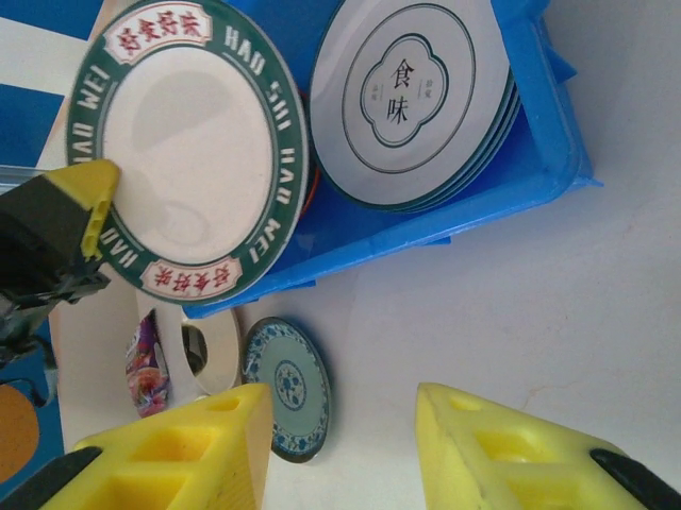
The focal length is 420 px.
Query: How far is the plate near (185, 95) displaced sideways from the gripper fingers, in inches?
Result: 3.8 in left
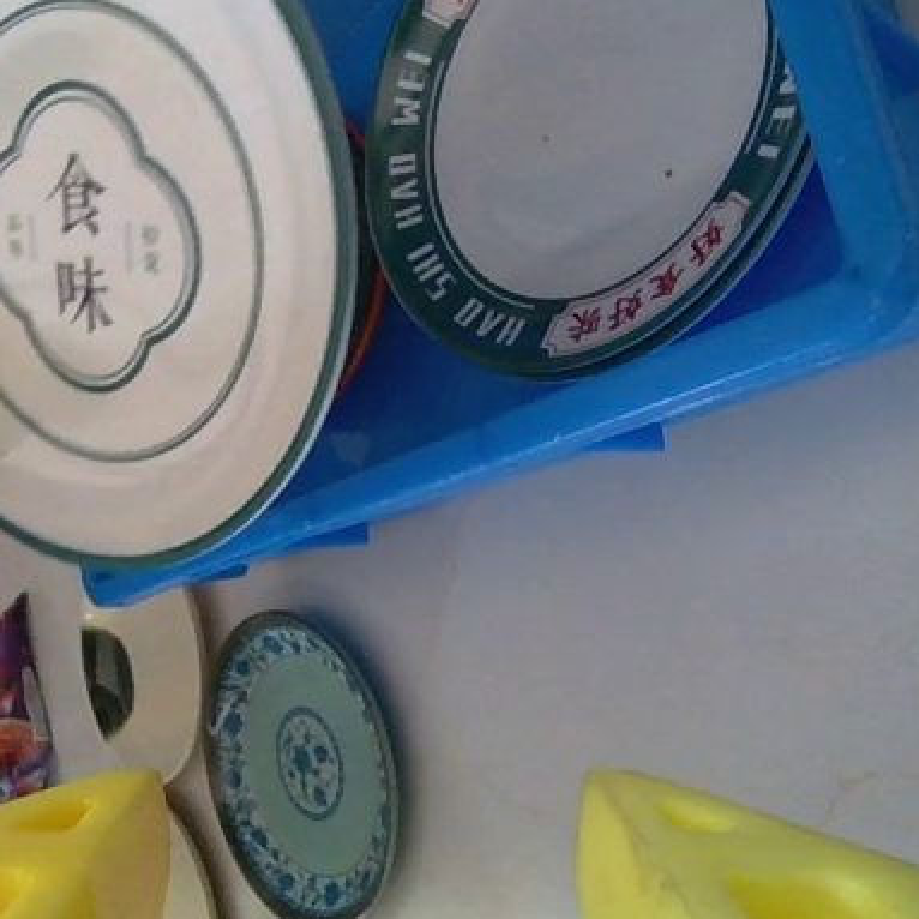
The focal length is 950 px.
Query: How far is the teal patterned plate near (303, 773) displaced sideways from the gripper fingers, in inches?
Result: 1.3 in left
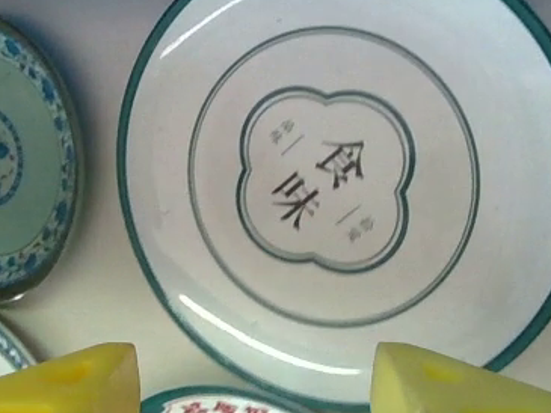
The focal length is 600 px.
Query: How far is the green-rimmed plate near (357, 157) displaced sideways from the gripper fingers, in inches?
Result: 1.5 in right
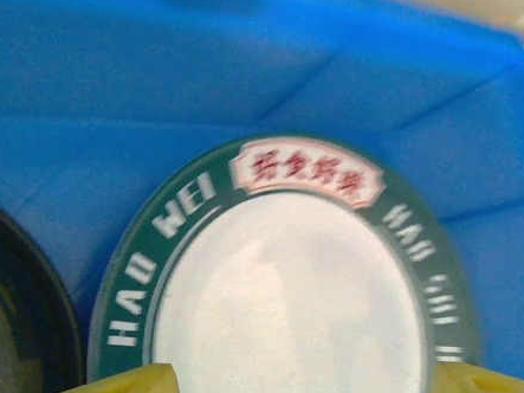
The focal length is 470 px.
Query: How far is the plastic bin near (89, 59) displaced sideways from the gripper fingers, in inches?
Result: 2.6 in left
